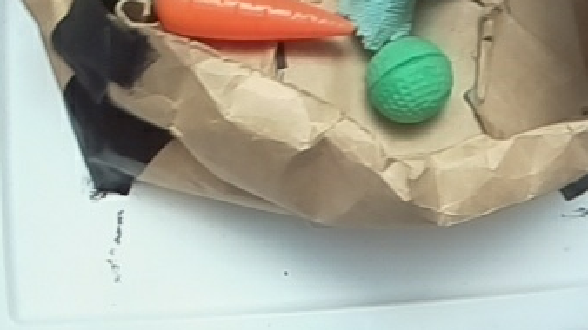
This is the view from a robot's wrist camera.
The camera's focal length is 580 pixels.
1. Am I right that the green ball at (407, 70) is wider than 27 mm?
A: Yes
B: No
A
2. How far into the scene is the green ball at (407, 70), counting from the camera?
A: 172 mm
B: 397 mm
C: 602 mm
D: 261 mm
D
